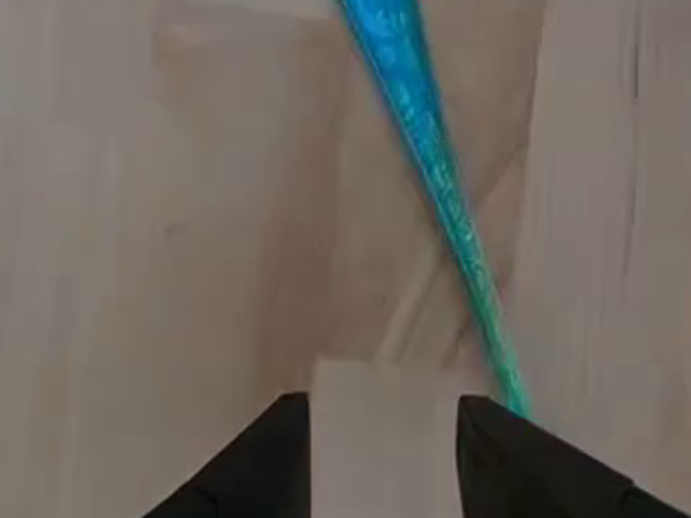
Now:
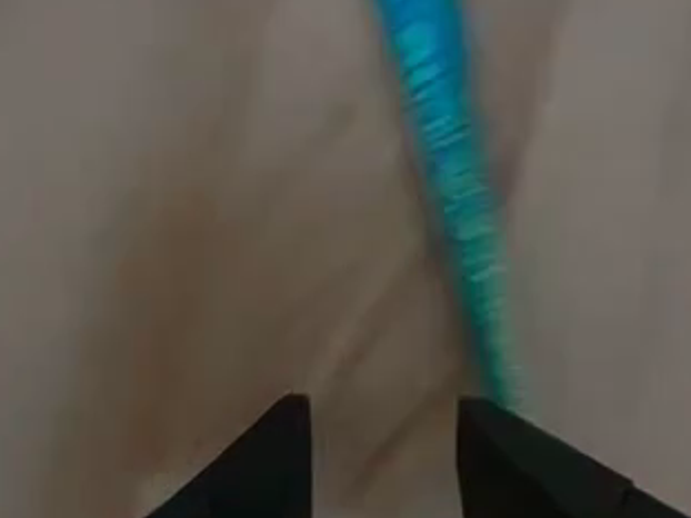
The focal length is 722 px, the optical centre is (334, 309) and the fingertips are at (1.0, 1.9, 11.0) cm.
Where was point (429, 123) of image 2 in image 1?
[419, 143]
